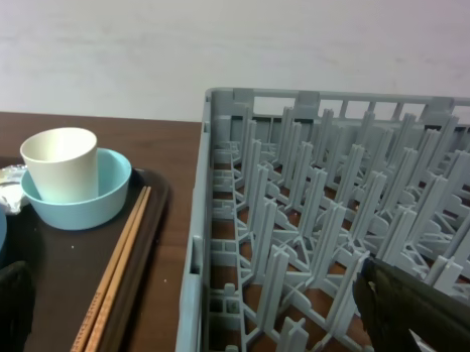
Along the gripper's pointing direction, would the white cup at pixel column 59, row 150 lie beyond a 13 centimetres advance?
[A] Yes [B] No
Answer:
A
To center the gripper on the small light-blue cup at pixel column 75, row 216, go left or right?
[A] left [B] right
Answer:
A
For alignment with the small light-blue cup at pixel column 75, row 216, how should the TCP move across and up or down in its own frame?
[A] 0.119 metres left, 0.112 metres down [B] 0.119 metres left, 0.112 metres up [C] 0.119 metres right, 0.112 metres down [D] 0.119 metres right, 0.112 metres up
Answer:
A
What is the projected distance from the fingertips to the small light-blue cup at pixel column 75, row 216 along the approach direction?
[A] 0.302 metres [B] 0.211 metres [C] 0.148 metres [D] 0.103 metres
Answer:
B
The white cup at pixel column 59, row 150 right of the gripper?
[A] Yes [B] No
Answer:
B
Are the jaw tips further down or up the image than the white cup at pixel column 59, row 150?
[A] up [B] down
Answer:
B
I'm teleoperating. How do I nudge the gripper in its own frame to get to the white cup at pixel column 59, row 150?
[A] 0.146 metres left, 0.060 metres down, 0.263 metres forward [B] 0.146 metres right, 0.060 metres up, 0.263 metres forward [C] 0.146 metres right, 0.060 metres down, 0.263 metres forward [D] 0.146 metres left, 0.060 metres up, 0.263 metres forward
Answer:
A
